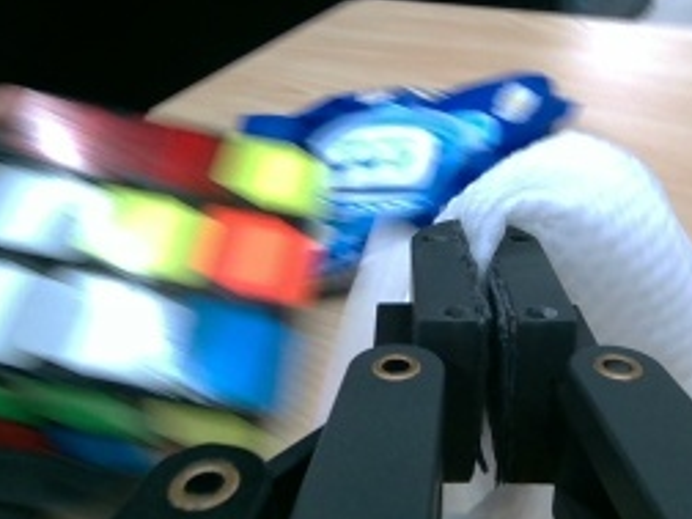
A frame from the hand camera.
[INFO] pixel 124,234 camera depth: 3.9 in.
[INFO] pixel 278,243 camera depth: 4.1 in.
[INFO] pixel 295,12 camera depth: 50.8 in.
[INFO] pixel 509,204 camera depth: 3.9 in.
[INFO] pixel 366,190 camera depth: 12.4 in.
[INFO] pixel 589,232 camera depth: 4.1 in.
